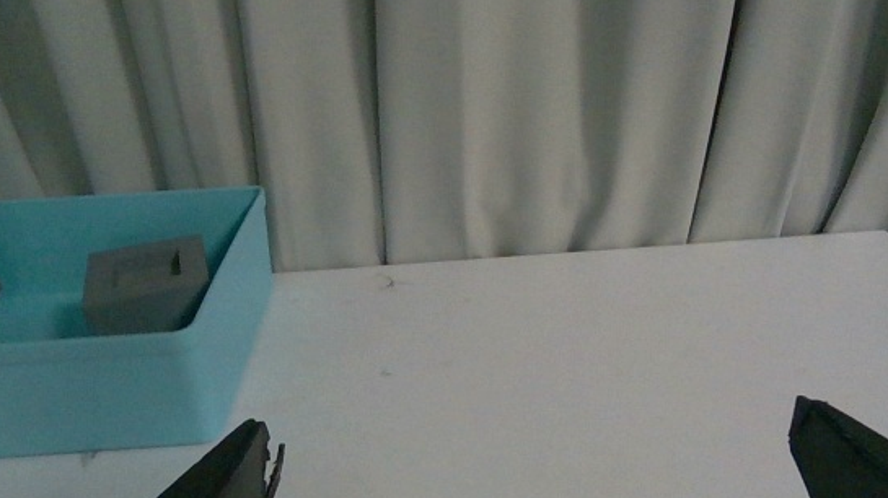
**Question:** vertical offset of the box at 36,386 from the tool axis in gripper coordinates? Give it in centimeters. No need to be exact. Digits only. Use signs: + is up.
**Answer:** -20

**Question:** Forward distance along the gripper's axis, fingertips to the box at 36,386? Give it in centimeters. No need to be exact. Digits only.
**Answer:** 25

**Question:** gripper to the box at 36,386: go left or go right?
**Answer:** left

